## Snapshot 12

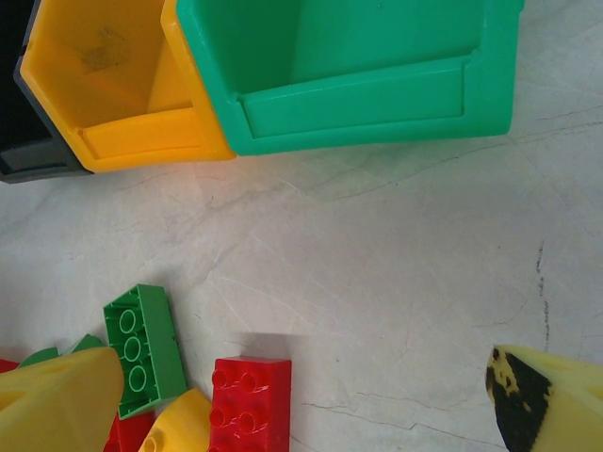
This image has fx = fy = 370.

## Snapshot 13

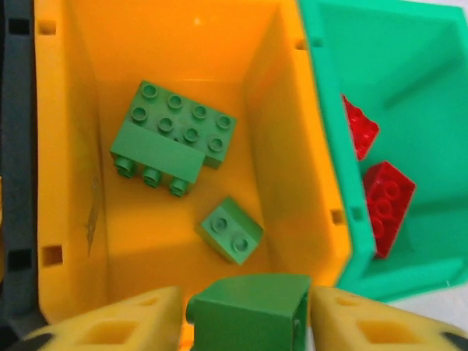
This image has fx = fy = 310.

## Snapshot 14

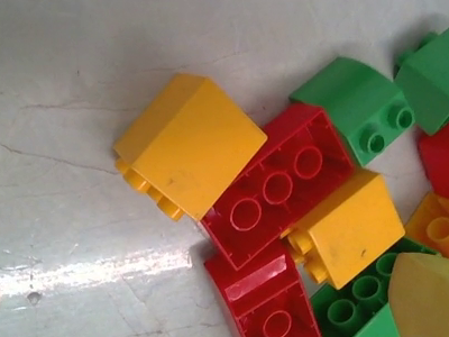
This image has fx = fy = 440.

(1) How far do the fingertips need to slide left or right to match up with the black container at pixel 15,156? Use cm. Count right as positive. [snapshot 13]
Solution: -8.2
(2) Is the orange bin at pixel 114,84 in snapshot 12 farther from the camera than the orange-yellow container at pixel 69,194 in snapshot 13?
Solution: yes
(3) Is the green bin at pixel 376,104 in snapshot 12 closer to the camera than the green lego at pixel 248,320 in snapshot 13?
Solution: no
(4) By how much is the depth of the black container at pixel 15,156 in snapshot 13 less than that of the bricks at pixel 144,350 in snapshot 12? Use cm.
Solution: 9.1
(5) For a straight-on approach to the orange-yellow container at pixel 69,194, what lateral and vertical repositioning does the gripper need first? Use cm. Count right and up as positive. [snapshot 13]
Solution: -6.4, 2.1
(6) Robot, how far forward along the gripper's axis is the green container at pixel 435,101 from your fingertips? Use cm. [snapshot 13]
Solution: 14.8
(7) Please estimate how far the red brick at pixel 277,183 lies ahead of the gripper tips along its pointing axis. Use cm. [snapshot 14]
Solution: 7.6
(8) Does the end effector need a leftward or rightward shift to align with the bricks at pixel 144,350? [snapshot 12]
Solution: left
